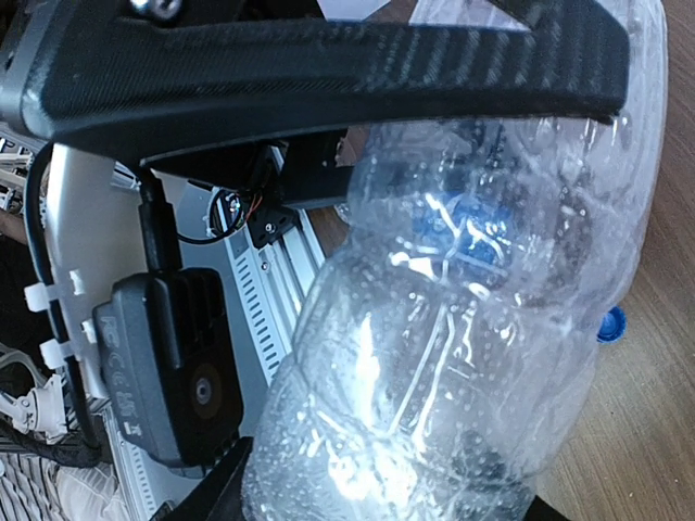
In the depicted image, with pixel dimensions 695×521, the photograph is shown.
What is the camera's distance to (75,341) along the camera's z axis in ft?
0.226

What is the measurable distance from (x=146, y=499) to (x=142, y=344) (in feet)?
2.099

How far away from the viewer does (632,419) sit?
0.711 ft

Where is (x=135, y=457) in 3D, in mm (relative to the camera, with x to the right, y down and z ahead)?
(-382, 349, 503)

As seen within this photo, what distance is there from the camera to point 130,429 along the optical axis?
0.236 ft

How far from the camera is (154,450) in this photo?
0.231 ft

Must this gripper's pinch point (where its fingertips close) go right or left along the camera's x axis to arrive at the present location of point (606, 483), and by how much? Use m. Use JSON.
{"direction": "right", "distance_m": 0.205}

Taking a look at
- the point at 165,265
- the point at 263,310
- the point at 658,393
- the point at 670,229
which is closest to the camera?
the point at 165,265

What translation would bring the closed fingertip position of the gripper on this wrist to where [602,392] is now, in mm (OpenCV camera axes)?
(199, 53, 144)

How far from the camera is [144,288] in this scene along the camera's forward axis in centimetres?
7.1

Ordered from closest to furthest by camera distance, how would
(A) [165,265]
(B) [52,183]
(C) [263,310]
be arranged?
(B) [52,183]
(A) [165,265]
(C) [263,310]

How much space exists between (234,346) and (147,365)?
389mm

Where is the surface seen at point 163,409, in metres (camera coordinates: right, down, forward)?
(-0.042, 0.034, 0.070)

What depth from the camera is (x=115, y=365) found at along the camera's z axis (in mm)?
71

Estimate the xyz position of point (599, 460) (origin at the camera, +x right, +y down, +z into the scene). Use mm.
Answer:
(200, 164, 220)

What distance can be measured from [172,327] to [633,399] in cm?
31.9

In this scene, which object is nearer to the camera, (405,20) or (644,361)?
(644,361)

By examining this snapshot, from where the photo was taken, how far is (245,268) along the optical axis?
1.496ft

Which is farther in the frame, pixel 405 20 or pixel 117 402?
pixel 405 20

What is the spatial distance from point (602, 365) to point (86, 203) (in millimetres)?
331

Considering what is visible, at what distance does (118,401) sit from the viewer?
7.2 cm

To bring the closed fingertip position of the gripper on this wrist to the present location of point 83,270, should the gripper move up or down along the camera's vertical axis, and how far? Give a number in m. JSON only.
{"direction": "up", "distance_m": 0.052}

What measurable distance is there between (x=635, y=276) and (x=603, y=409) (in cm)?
11.3

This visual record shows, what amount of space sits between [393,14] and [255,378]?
0.530 meters

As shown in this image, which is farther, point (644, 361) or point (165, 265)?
point (644, 361)

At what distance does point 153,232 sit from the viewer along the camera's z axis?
82 millimetres

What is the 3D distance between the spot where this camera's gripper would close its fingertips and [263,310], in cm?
34.9
